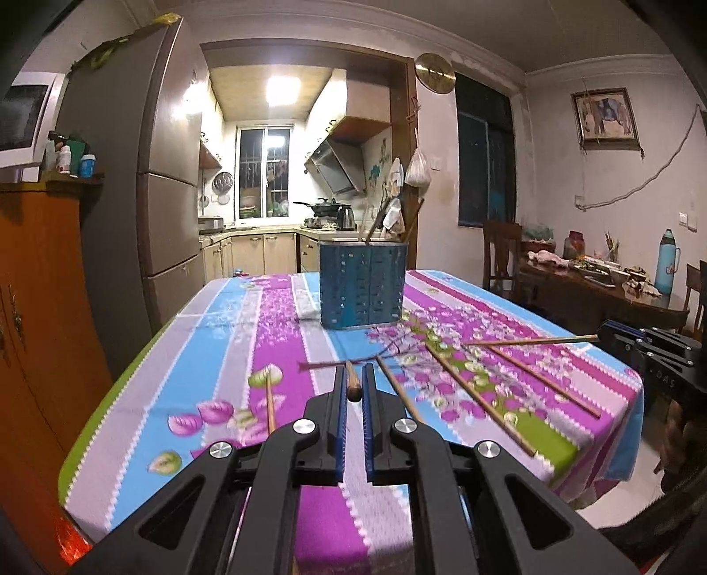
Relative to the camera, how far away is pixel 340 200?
299.9 centimetres

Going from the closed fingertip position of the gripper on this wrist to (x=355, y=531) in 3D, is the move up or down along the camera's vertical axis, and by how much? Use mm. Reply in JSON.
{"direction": "down", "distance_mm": 119}

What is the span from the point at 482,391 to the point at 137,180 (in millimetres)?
1055

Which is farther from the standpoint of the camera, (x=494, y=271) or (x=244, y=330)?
(x=494, y=271)

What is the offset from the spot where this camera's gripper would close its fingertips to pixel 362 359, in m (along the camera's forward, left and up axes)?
(0.229, -0.013, -0.044)

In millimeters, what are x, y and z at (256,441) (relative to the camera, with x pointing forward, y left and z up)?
(211, 86, -126)

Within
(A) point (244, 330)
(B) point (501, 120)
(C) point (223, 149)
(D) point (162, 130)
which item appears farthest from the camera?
(C) point (223, 149)

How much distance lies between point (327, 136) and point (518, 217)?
1913 mm

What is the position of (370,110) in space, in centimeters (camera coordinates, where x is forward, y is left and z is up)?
(165.2, -13.4, 140.5)

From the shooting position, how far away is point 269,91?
2.157m

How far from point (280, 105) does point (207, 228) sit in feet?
5.630

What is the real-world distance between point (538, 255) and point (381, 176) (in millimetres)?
1397

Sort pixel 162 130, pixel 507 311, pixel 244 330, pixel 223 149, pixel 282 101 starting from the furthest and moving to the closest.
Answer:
1. pixel 223 149
2. pixel 282 101
3. pixel 162 130
4. pixel 507 311
5. pixel 244 330

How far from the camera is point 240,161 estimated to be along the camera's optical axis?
313.1cm

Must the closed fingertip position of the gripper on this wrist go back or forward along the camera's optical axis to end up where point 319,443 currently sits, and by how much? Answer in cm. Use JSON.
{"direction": "back", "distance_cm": 5.5}

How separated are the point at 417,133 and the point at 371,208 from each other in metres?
0.902

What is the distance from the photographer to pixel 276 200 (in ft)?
11.410

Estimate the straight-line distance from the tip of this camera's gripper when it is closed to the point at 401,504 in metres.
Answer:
0.120

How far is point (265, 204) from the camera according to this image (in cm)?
344.3

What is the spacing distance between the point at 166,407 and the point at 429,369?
12.80 inches

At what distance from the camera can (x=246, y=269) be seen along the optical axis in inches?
121.82

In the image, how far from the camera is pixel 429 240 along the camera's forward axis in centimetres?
177.0

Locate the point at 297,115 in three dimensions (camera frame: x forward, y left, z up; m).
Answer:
(2.960, 0.735, 2.467)

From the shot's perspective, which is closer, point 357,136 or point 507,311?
point 507,311

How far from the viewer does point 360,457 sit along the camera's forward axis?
20.3 cm

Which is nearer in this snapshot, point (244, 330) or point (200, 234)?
point (244, 330)

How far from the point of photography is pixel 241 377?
0.308 metres
